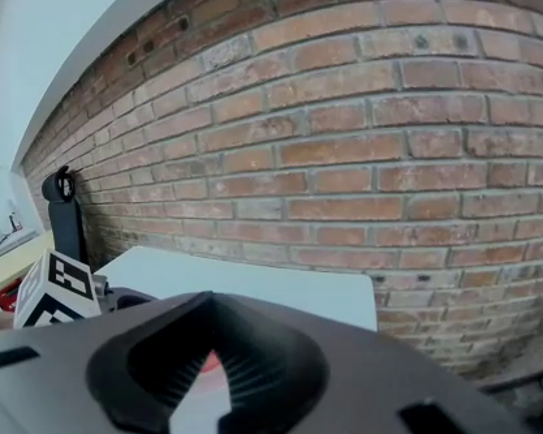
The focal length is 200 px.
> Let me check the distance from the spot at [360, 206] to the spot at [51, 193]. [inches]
45.0
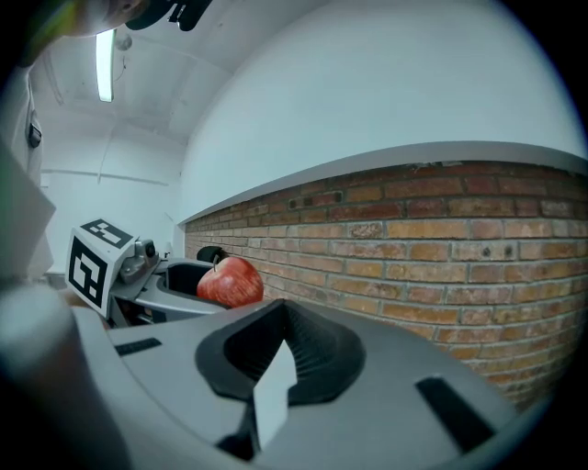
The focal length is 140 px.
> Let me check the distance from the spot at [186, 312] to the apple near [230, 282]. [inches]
2.0
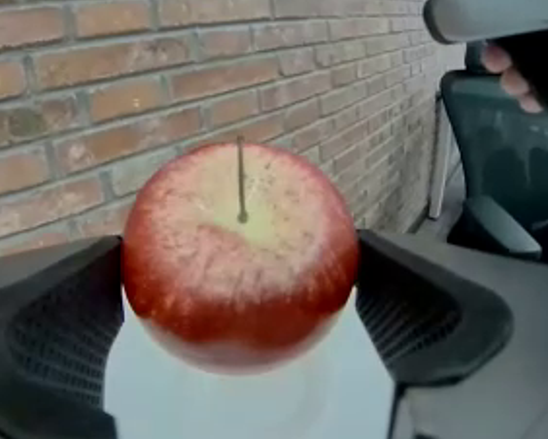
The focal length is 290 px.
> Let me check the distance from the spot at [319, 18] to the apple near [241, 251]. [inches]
25.4
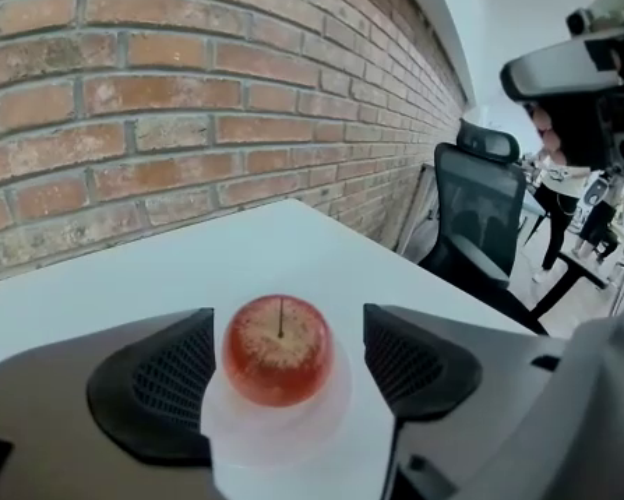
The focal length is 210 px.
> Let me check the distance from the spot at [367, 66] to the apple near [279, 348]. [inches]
25.7
